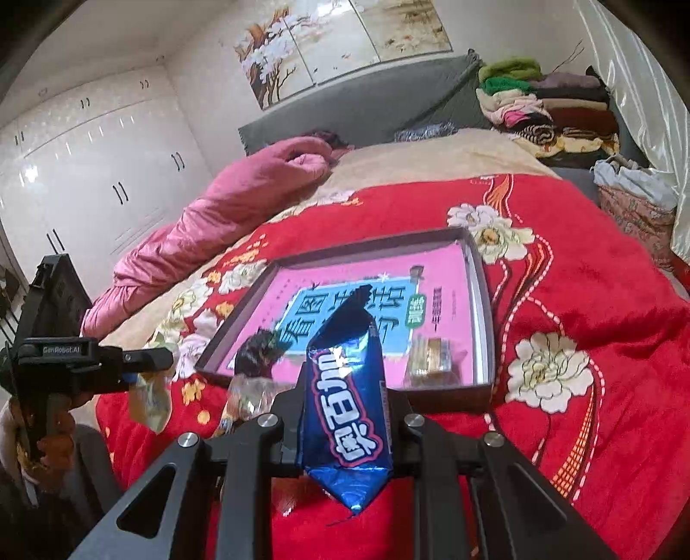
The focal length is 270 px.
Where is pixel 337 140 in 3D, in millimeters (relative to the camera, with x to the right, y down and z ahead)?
(-39, -1215, 1729)

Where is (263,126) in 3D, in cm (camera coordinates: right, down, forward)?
(-72.5, -162.5, 197.9)

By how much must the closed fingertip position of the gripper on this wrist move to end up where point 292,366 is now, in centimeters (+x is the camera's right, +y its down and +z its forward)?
(-5.2, 3.0, 13.5)

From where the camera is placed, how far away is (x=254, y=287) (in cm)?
38.4

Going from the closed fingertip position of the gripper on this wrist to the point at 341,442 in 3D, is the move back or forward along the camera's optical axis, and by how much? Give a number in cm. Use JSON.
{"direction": "back", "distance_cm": 6.2}

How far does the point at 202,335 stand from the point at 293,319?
0.190 metres

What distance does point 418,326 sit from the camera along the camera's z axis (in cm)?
24.6

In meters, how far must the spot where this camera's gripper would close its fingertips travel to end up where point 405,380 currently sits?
0.084

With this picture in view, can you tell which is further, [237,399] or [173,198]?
[173,198]

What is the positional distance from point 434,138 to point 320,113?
1014mm

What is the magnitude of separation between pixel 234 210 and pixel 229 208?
20 mm

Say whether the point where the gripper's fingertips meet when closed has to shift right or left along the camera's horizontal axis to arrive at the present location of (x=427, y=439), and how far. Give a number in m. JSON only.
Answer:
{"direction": "right", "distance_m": 0.023}

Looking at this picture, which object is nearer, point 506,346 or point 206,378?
point 506,346

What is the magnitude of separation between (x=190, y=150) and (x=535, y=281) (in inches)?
128.56

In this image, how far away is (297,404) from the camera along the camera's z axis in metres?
0.086

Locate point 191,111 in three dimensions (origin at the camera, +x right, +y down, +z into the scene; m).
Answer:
(-1.720, -2.178, 2.070)

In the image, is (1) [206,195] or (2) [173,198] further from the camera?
(2) [173,198]

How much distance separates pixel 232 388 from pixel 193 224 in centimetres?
74.0

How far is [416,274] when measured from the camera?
31.0 cm

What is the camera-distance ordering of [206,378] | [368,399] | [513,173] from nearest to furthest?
[368,399] < [206,378] < [513,173]

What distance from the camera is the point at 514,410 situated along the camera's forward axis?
0.141 m

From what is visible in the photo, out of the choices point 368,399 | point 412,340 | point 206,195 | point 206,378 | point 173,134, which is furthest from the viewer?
point 173,134

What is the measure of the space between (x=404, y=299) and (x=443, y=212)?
236 millimetres

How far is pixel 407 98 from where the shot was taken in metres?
1.488

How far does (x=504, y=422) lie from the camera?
13.8cm

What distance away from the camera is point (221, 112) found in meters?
2.050

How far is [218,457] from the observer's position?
0.061 m
